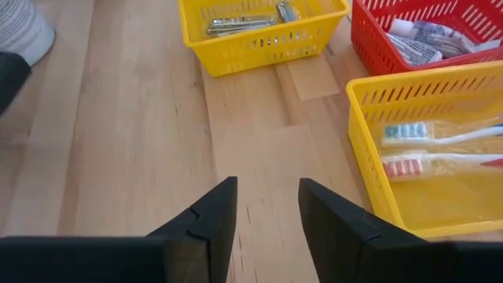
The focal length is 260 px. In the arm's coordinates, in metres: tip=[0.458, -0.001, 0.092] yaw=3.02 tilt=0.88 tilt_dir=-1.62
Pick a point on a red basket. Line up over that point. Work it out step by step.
Red basket: pixel (470, 16)
Going straight down, the gripper lands at: (274, 231)
Offset right in the picture: about 0.221 m
Offset up in the picture: about 0.217 m
Picture right, in the arm's axes = (cos(yaw), sin(yaw)) = (cos(3.02), sin(3.02)) = (-0.993, 0.121)
Picture up, in the arm's axes = (-sin(yaw), cos(yaw)) = (-0.121, -0.993)
Move = offset right * picture right + offset up * picture up = 0.221 * (-0.993, 0.121) + 0.217 * (-0.121, -0.993) = (-0.246, -0.189) m
Goal = tip + move = (0.458, -0.001) + (-0.246, -0.189) = (0.212, -0.190) m
Distance to move = sqrt((-0.246)^2 + (-0.189)^2) = 0.310 m
Lined up before the move (within 0.02 m)? 0.310 >= 0.02, so no
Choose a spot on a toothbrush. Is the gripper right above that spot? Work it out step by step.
Toothbrush: pixel (413, 133)
Going straight down, the gripper lands at: (274, 231)
Offset right in the picture: about 0.112 m
Offset up in the picture: about 0.069 m
Picture right, in the arm's axes = (cos(yaw), sin(yaw)) = (cos(3.02), sin(3.02)) = (-0.993, 0.121)
Picture up, in the arm's axes = (-sin(yaw), cos(yaw)) = (-0.121, -0.993)
Move = offset right * picture right + offset up * picture up = 0.112 * (-0.993, 0.121) + 0.069 * (-0.121, -0.993) = (-0.120, -0.055) m
Goal = tip + move = (0.458, -0.001) + (-0.120, -0.055) = (0.338, -0.056) m
Distance to move = sqrt((-0.120)^2 + (-0.055)^2) = 0.132 m
Lined up (within 0.02 m)? 0.132 >= 0.02, so no
